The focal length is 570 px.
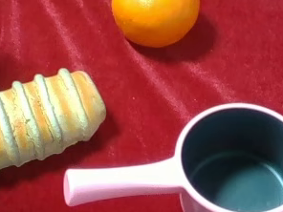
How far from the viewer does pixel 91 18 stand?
0.53 m

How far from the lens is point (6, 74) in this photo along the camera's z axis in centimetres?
48.7

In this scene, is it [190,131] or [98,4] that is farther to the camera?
[98,4]

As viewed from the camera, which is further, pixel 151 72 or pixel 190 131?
pixel 151 72

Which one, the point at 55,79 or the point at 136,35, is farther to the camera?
the point at 136,35

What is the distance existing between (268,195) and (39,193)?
0.16 meters

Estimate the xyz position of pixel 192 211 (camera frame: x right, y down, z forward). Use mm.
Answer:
(32, 67, 367)

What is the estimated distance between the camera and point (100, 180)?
0.35m

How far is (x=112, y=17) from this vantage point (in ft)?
1.73

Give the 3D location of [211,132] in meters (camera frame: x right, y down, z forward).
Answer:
(0.048, 0.018, 0.394)

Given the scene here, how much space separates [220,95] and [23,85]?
0.516 feet

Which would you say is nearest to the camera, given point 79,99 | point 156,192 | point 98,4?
point 156,192

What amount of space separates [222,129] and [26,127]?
0.14 m

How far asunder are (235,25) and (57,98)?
190mm

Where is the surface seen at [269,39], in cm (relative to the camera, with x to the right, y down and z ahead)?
(11.2, -5.8, 50.4)

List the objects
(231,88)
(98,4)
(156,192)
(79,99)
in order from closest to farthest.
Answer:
(156,192) < (79,99) < (231,88) < (98,4)

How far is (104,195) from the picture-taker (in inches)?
13.85

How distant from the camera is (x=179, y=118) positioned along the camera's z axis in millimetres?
453

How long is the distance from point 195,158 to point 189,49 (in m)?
0.13

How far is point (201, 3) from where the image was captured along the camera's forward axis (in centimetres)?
53.6

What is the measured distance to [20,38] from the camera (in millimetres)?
515

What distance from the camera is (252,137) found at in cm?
40.4
